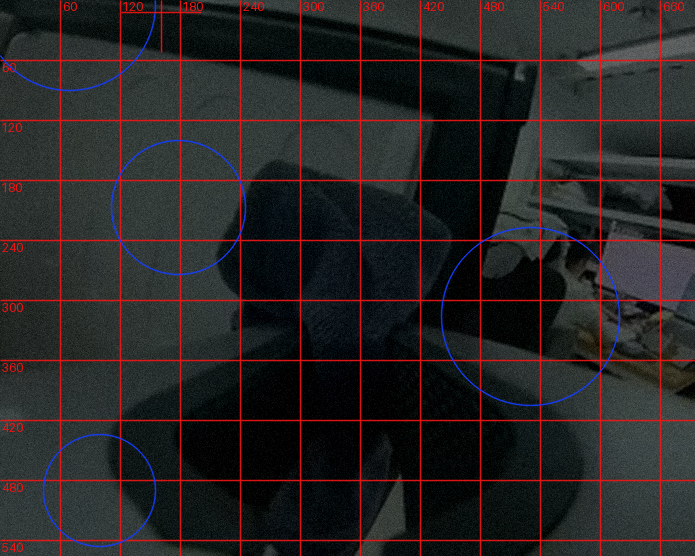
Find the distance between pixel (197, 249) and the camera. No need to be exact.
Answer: 17 centimetres
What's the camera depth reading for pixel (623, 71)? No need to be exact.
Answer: 230 centimetres
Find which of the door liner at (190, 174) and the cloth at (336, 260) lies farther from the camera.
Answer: the door liner
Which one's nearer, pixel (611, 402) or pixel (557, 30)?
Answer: pixel (611, 402)
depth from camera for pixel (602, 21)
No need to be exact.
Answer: 174 centimetres
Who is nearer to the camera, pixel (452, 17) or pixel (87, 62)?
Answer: pixel (87, 62)
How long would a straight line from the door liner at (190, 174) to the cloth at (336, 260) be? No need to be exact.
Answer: 11 centimetres
